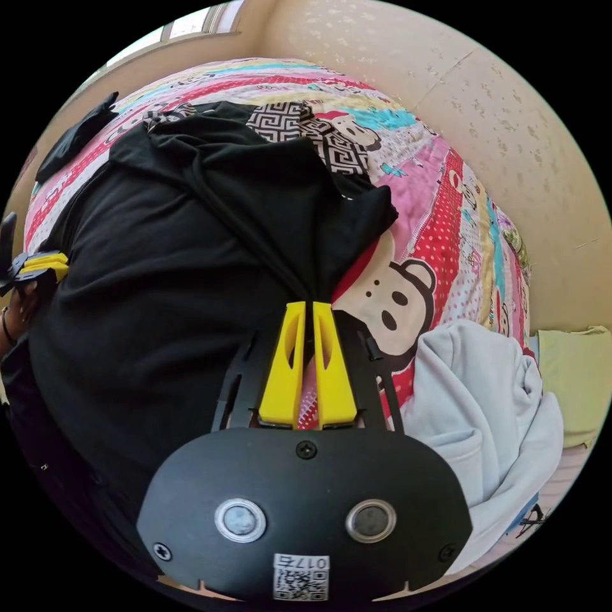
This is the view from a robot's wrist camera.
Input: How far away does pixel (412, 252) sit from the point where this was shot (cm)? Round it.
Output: 24
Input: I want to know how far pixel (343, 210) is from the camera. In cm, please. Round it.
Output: 20
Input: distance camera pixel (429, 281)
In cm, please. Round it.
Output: 23
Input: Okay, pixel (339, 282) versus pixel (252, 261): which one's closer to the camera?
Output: pixel (252, 261)
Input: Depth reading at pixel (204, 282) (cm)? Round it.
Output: 15
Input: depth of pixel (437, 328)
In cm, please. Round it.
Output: 17
